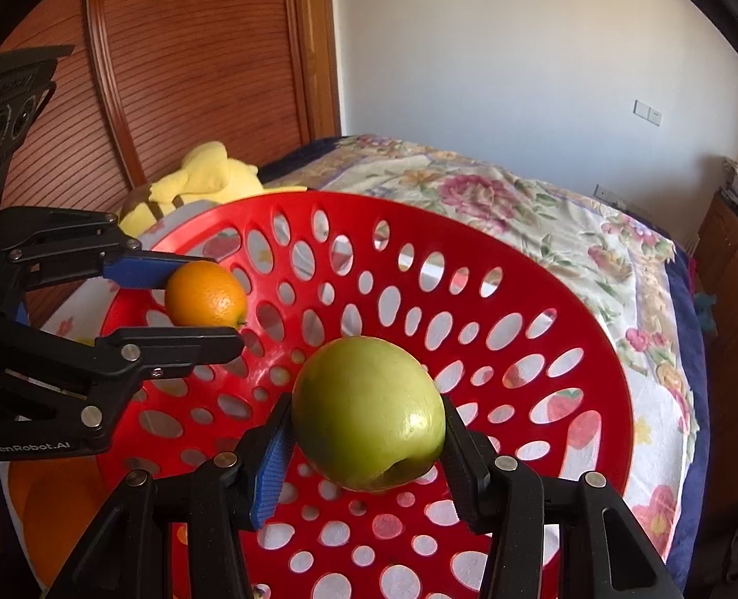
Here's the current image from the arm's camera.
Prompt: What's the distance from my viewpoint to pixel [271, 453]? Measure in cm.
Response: Roughly 7.8 cm.

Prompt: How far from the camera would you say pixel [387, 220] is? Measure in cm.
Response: Roughly 20.1 cm.

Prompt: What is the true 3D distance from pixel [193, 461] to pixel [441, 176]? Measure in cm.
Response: Roughly 108.1 cm.

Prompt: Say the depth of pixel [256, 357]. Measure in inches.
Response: Roughly 7.8 in.

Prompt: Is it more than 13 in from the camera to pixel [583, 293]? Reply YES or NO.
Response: YES.

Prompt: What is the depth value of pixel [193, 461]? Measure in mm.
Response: Roughly 129 mm.

